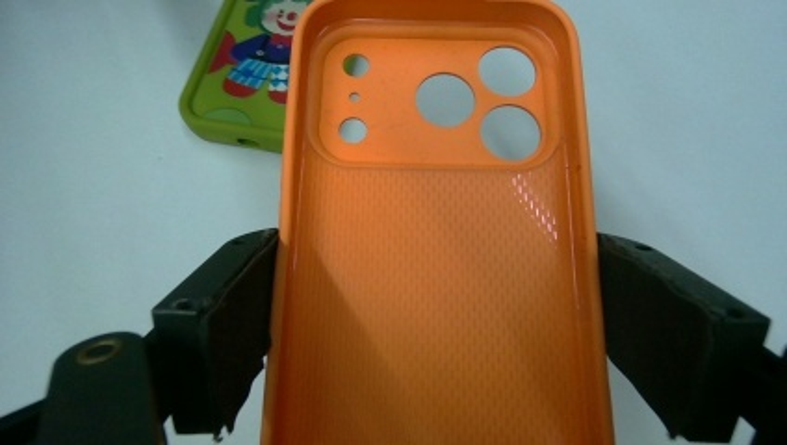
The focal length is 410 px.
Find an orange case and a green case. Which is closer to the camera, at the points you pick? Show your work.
Orange case: pixel (438, 349), depth ≈ 8.4 cm
Green case: pixel (232, 97), depth ≈ 19.1 cm
Depths: 8.4 < 19.1
Answer: orange case
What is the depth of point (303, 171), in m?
0.09
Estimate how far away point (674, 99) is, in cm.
19.4
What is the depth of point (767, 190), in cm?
17.7
